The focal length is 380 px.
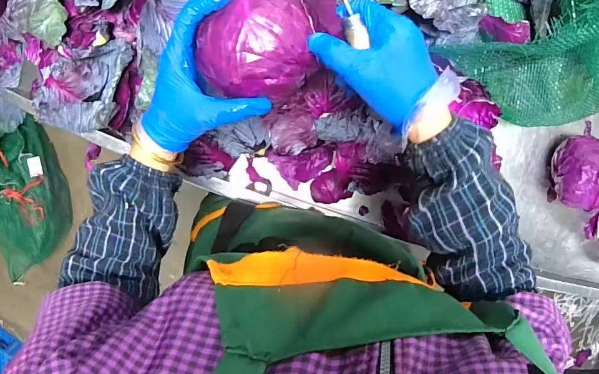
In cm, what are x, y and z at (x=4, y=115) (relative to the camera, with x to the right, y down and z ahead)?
(-65.2, -13.1, 65.3)

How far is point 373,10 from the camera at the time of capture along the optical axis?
0.282 m

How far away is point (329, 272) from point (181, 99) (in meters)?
0.188

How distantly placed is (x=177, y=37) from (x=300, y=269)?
0.210 meters

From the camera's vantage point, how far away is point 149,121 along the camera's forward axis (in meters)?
0.327

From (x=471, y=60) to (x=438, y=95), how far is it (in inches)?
9.90

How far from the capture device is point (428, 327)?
0.715ft

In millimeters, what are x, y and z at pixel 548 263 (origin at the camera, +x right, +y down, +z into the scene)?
(446, 156, 574)

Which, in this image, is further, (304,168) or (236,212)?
(304,168)

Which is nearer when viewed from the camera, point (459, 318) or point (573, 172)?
point (459, 318)

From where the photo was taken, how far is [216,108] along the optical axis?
0.309m

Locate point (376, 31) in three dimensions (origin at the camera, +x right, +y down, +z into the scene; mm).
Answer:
(62, -119, 276)

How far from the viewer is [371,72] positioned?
0.886ft

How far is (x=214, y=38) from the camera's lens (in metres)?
0.284

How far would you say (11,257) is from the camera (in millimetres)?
1131

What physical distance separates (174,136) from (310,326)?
20.4 cm

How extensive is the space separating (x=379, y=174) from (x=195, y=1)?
31.8 cm

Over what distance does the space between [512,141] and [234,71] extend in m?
0.457

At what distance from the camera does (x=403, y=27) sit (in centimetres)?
26.8

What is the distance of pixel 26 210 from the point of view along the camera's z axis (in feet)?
3.801

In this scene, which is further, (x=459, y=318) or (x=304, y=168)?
(x=304, y=168)
